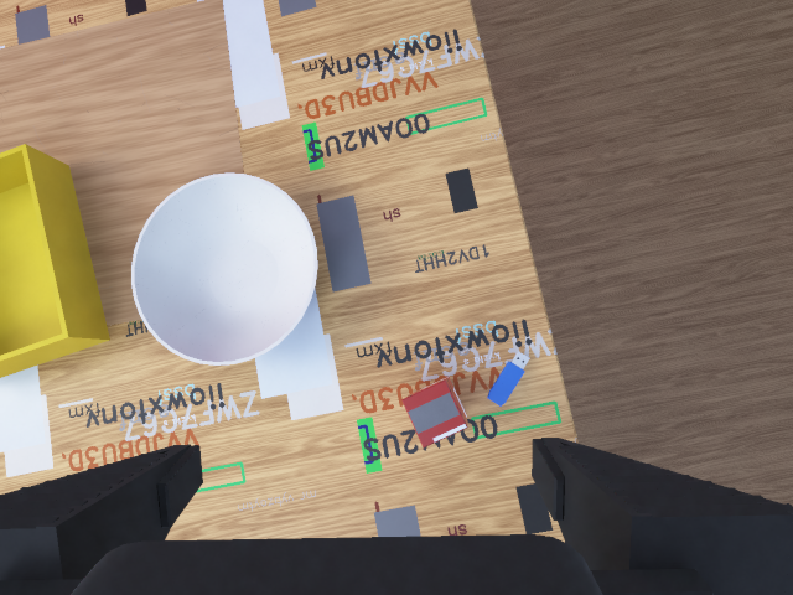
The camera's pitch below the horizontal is 80°.
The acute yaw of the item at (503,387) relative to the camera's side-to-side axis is 57°.
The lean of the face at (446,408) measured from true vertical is 90°.
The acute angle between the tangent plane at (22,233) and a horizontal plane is 0°.
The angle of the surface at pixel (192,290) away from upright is 59°.
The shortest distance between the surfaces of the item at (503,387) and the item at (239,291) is 175 mm.
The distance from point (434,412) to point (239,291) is 240 mm.
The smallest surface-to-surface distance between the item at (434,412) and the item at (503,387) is 23 mm.
